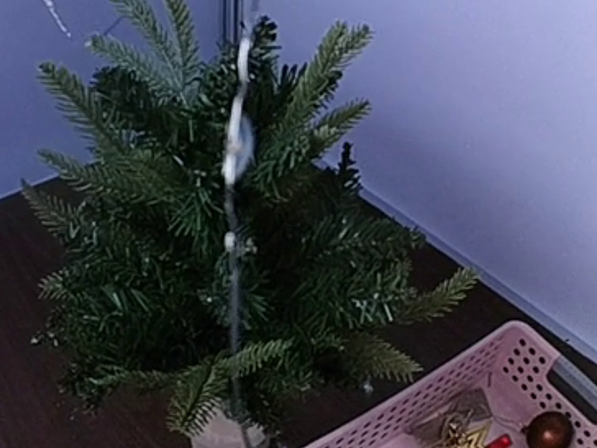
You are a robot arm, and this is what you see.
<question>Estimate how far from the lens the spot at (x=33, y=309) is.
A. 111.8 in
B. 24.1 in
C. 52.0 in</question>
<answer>B</answer>
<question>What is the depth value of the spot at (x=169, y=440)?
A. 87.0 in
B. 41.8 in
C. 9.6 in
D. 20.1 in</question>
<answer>D</answer>
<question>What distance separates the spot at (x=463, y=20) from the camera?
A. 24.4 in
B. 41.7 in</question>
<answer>A</answer>
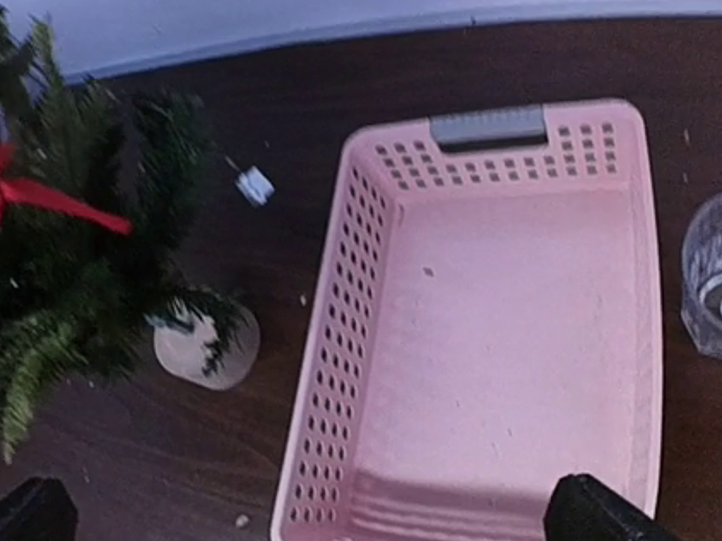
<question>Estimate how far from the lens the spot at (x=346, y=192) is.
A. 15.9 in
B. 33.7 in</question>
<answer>A</answer>
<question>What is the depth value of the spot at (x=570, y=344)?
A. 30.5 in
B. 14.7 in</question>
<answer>B</answer>
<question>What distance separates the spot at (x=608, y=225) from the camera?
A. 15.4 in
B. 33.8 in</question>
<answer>A</answer>
